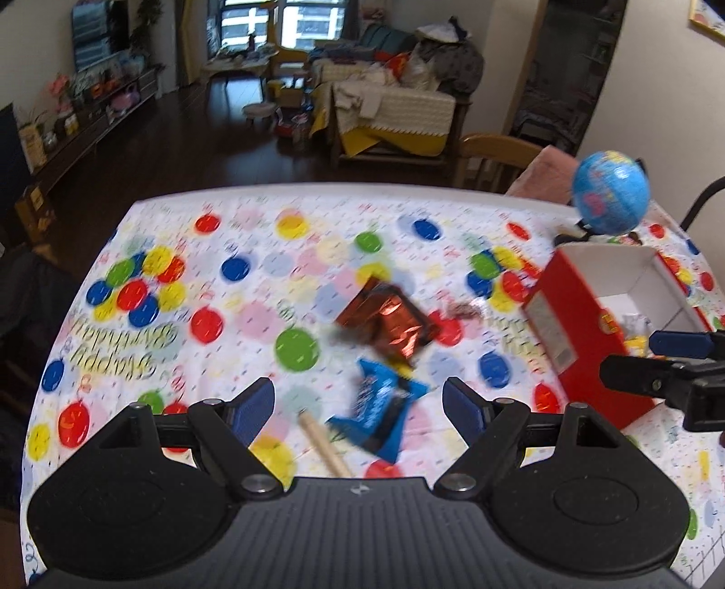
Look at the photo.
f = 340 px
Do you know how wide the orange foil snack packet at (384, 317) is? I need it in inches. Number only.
2.3

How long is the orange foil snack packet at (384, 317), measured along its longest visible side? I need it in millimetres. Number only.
84

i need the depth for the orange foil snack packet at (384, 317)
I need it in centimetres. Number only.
32.4

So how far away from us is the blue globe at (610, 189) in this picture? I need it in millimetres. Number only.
372

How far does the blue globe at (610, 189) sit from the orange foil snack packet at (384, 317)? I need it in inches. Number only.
15.3

